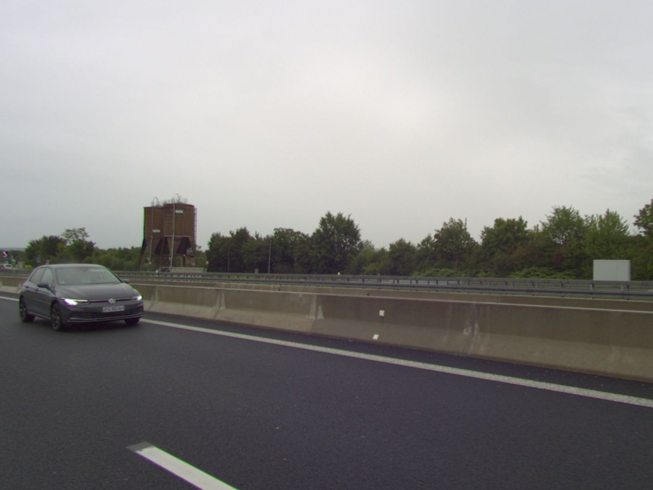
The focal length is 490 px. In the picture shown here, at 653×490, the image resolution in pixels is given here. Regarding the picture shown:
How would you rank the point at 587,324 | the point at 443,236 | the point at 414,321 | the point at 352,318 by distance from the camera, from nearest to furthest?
the point at 587,324
the point at 414,321
the point at 352,318
the point at 443,236

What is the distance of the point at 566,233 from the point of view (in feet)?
222

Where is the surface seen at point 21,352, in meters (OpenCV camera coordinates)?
(-5.16, 1.78, 8.63)

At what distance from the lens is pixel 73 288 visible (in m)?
12.3

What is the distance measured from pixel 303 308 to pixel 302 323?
29cm

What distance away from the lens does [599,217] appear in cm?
6297

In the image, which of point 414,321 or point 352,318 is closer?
point 414,321

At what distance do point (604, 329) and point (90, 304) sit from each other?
11.0 m

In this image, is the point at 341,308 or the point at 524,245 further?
the point at 524,245

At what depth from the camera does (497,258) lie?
76.2 m

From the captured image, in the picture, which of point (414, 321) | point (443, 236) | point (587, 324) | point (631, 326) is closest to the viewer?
point (631, 326)

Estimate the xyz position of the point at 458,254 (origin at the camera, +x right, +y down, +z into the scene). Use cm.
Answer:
(1604, 112, 5779)

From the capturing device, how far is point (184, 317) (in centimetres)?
1312

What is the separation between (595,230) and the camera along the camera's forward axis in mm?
64132

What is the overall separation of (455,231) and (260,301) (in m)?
50.2

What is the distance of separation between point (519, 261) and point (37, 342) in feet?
239

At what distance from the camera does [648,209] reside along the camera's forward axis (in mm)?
59523

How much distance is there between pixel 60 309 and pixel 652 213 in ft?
213

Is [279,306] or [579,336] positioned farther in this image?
[279,306]

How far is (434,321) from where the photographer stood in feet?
25.6

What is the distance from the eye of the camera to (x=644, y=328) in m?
5.67

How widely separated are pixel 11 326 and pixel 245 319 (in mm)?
6069

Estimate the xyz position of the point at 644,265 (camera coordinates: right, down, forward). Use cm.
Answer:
(3783, 228, 5542)
